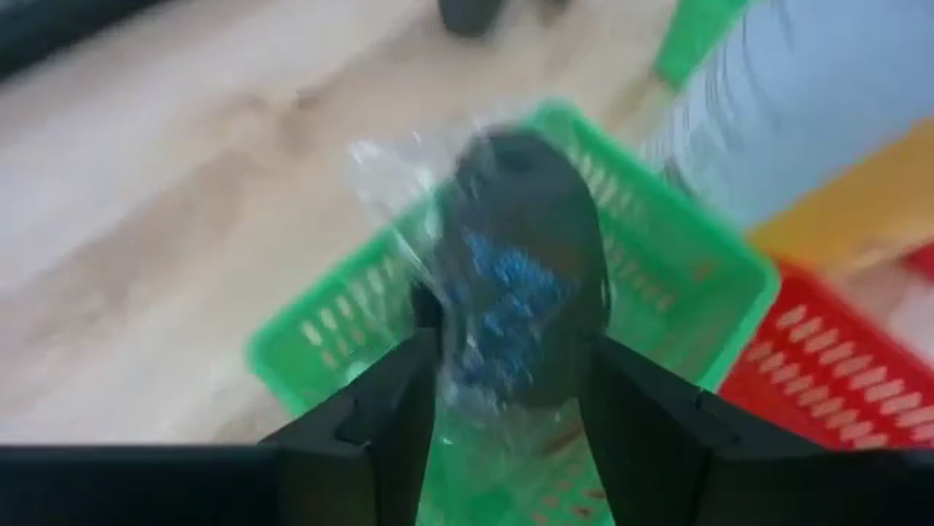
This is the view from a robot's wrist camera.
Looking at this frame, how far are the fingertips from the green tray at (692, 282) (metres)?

It's 0.128 metres.

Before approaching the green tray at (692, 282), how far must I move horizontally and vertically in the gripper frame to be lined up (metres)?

You'd move 0.085 metres to the right and 0.020 metres down.

